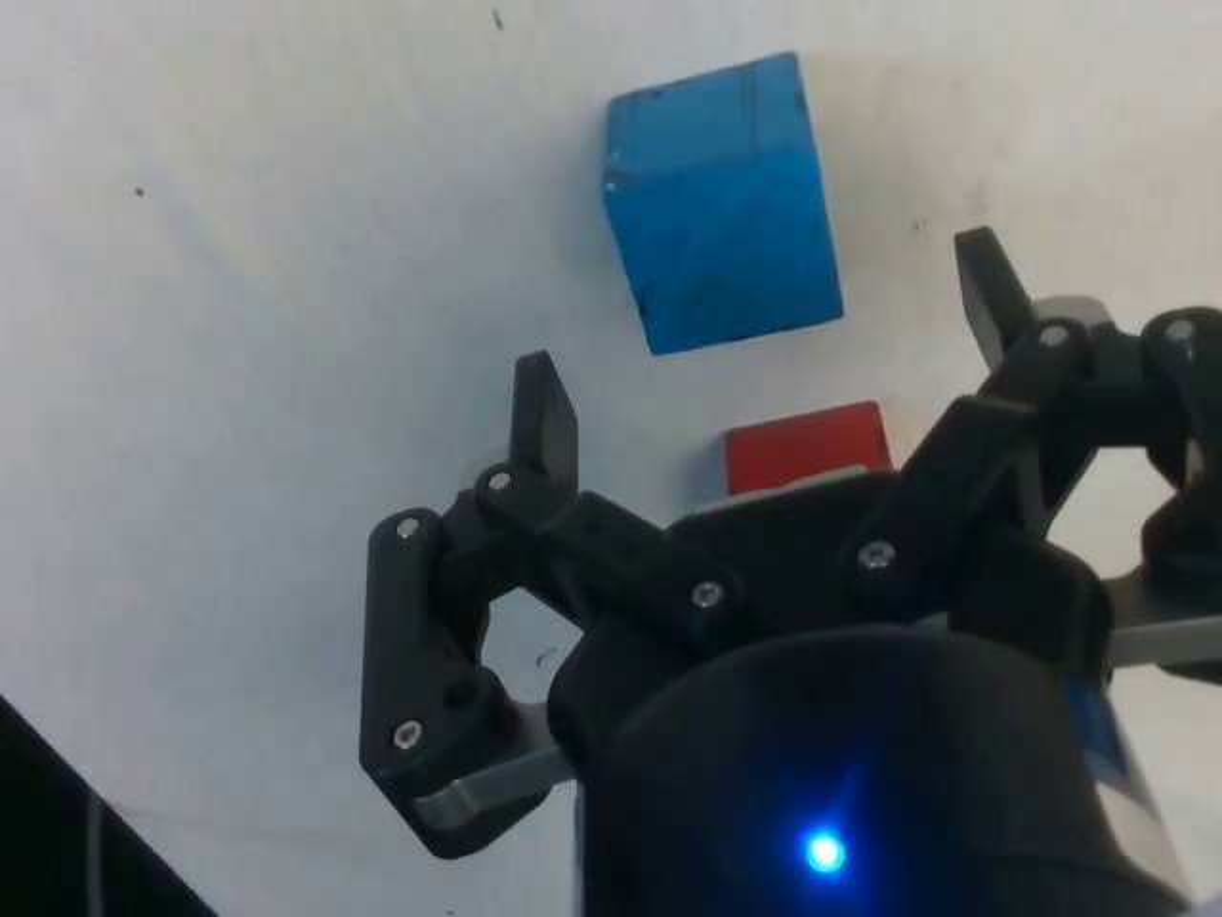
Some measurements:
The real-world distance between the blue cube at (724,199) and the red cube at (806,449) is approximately 11.5 centimetres.
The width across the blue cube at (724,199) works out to 4.8 centimetres.
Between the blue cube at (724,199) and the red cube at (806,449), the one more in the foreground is the blue cube.
